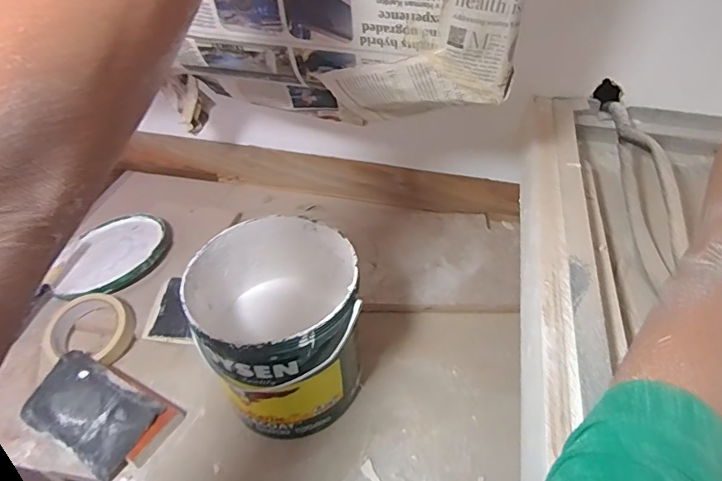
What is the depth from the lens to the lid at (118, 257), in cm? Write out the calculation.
Edge pixels: (51, 286), (171, 233)
Real size across the line of sight ≈ 19.1 cm
Apparent size = sqrt((171 - 51)^2 + (286 - 233)^2) = 131 px
Focal length ≈ 480 px
Depth = focal length * real size / apparent size = 480 * 19.1 / 131 = 70.0 cm
